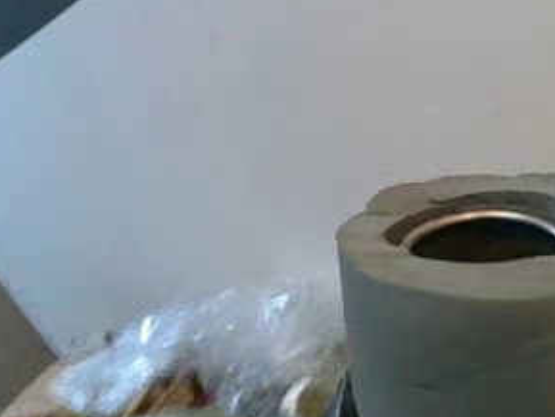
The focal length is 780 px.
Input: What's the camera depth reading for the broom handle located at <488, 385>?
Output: Around 59 mm
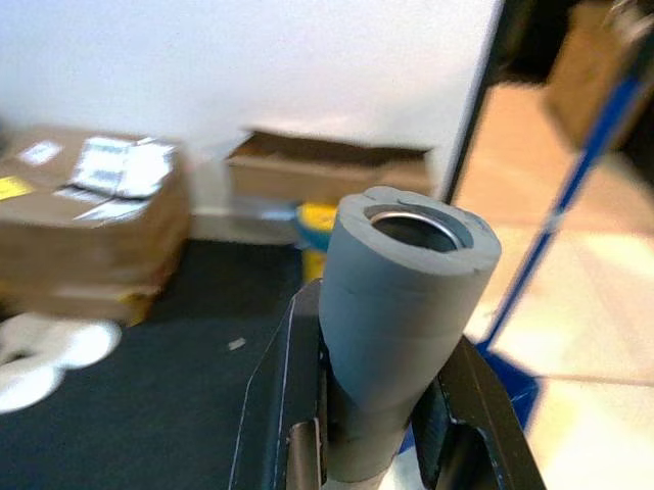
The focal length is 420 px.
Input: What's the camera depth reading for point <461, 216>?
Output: Around 74 mm
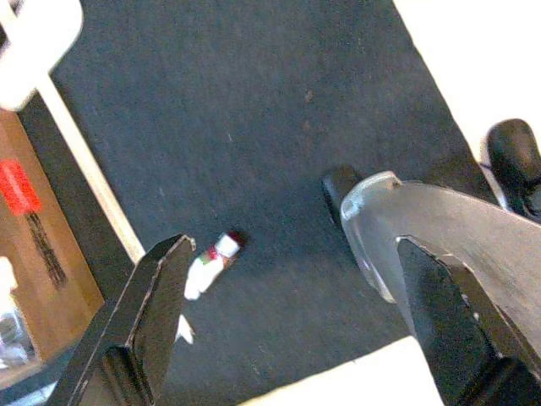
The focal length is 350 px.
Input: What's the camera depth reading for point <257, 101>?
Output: Around 631 mm
